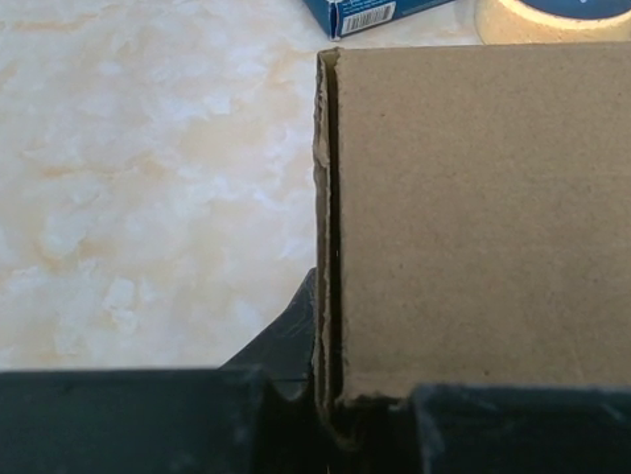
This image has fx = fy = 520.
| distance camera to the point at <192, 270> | 26.7 centimeters |
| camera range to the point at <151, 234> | 27.8 centimeters |
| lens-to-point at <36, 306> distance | 26.1 centimeters |
